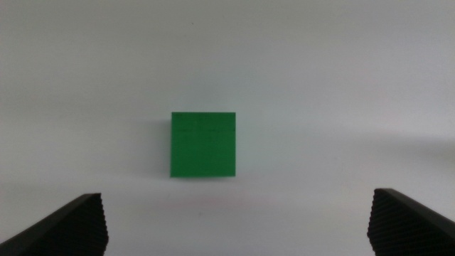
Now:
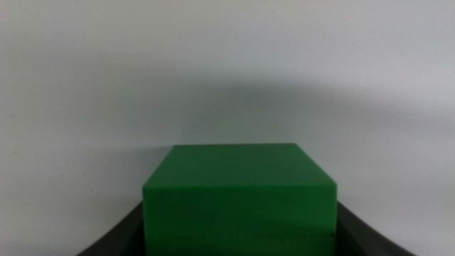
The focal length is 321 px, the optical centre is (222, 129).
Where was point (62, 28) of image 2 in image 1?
[128, 70]
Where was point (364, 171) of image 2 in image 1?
[259, 127]
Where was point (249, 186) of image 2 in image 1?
[206, 114]
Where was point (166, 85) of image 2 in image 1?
[172, 92]
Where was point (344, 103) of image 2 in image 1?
[248, 98]
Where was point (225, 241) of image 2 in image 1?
[198, 134]
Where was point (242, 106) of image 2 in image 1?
[205, 100]
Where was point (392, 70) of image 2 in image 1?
[266, 84]
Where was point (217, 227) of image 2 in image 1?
[195, 129]
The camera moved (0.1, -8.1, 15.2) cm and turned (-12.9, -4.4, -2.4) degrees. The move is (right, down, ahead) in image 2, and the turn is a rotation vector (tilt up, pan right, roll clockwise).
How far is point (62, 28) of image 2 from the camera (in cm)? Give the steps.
In image 1: (128, 70)
Lens distortion: small
Corrected for the turn = (128, 70) rotated by (12.9, 4.4, 2.4) degrees = (153, -11)
Disparity in x = 153 - 62 = 91 px
Pixels from centre = 153 - 222 = -69 px
Depth = (focal length × move right - pixels from centre × move ahead) / disparity = (321 × 0.1 - (-69) × 15.2) / 91 = (32.1 - (-1048.8)) / 91 = 1080.9 / 91 = 11.9 cm
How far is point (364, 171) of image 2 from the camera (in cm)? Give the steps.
In image 1: (259, 127)
Lens distortion: small
Corrected for the turn = (259, 127) rotated by (12.9, 4.4, 2.4) degrees = (287, 55)
Disparity in y = 55 - 171 = -116 px
Pixels from centre = 55 - 129 = -74 px
Depth = (focal length × move down - pixels from centre × move ahead) / disparity = (321 × (-8.1) - (-74) × 15.2) / (-116) = (-2600.1 - (-1124.8)) / (-116) = -1475.3 / (-116) = 12.7 cm
